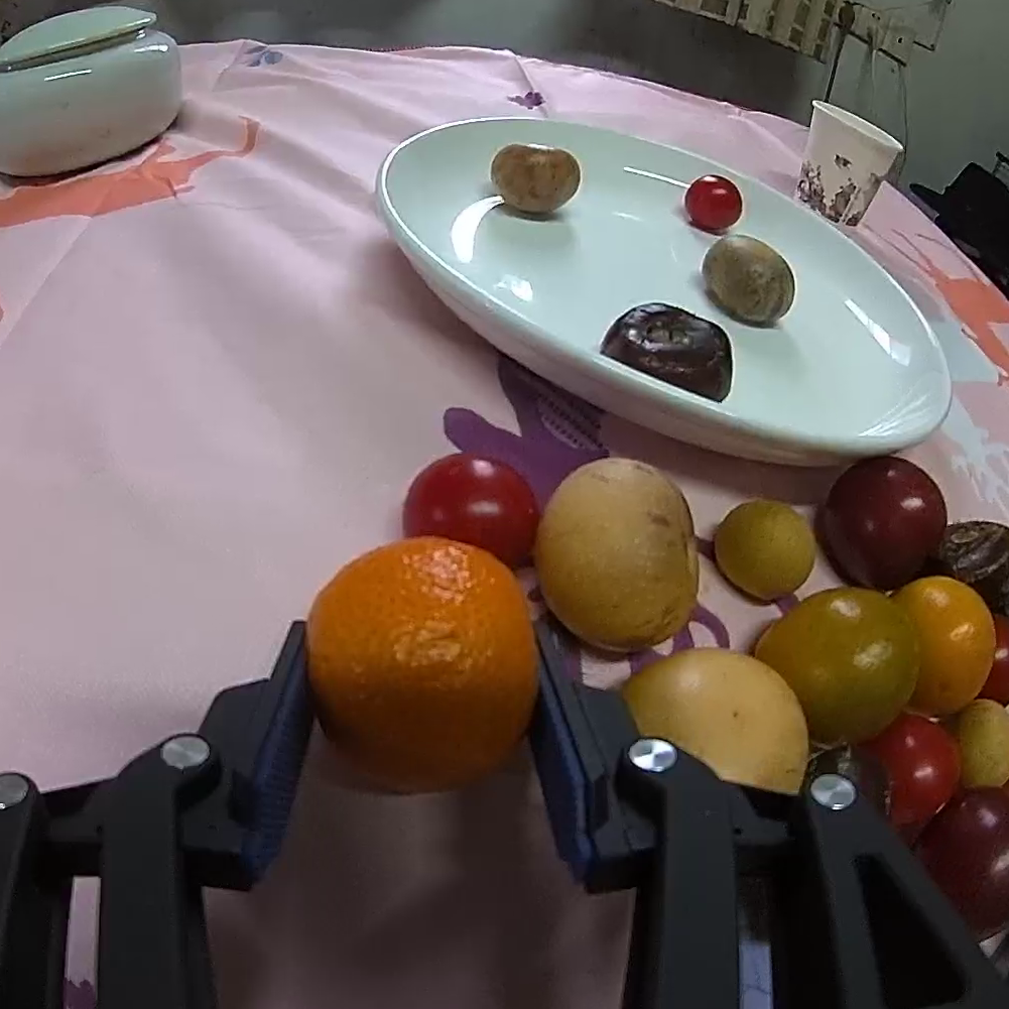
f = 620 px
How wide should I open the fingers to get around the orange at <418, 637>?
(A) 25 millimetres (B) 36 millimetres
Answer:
B
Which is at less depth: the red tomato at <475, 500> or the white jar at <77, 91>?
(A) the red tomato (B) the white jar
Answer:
A
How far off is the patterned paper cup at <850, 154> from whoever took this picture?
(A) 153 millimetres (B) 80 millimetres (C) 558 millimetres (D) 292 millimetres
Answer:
D
